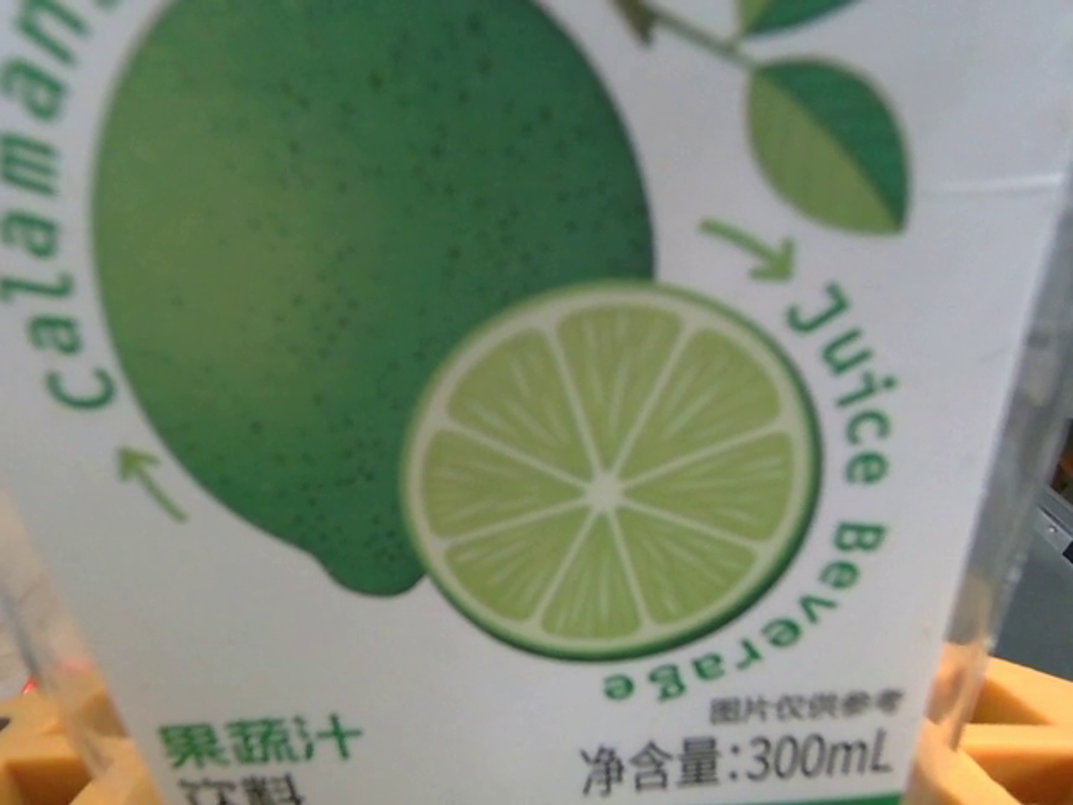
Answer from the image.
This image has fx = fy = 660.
Q: How wide do my fingers need to spread to hold the lime-labelled bottle? Reply in plain English.
A: Just about 25 mm.
Q: Compute the depth of the lime-labelled bottle in camera coordinates. Reply in plain English.
A: Estimated at 38 mm.
